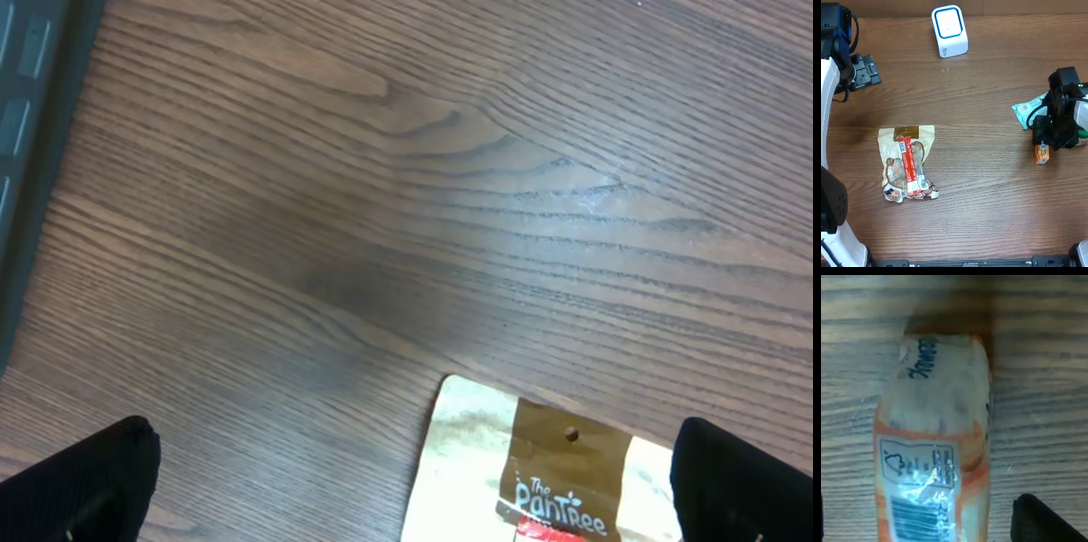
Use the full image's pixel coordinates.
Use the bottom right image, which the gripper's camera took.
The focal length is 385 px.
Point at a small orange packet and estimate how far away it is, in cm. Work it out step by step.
Location: (933, 473)
Edges: (874, 459), (988, 460)
Size in pixels = √((988 - 874)² + (460 - 459)²) = 114 px
True size ≈ 2.6 cm
Depth = focal length · true size / size in pixels = 385 · 2.6 / 114 = 8.8 cm
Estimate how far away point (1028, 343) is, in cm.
12.2
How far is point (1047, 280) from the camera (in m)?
0.11
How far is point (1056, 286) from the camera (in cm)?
11.3
